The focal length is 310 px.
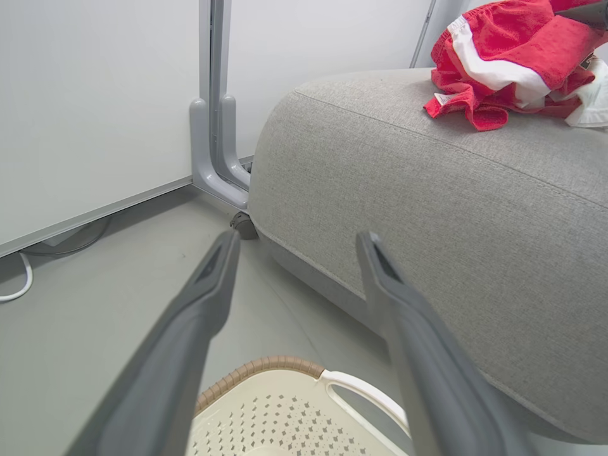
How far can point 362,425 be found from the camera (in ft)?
0.89

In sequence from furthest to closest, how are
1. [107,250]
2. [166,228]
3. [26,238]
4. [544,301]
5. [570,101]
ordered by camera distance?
[166,228]
[107,250]
[26,238]
[570,101]
[544,301]

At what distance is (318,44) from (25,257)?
2.609 feet

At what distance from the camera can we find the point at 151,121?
21.27 inches

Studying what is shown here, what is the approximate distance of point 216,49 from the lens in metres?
0.58

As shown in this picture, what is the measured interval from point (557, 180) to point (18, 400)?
0.63m

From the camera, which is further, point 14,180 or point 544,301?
point 14,180

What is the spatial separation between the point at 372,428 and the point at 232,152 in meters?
0.63

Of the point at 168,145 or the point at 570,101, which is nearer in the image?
the point at 570,101

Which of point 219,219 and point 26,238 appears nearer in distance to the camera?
point 26,238

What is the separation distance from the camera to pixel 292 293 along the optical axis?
564 mm

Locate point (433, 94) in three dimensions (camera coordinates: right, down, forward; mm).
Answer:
(161, -166, 371)

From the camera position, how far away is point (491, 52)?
31.0cm

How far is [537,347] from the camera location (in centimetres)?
29.0

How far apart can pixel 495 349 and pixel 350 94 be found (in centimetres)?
33.4

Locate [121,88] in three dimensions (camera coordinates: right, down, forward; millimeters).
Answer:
(-287, -220, 473)

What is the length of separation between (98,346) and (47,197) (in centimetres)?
23.8

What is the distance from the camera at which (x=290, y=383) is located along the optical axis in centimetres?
29.4

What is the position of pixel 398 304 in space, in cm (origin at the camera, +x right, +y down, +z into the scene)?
(2.0, 1.6, 6.6)

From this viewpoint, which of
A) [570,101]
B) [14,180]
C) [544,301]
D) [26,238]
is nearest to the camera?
[544,301]

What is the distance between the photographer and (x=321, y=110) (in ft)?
1.24

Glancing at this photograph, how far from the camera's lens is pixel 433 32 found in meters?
1.32

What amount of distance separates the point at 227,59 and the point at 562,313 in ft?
2.17
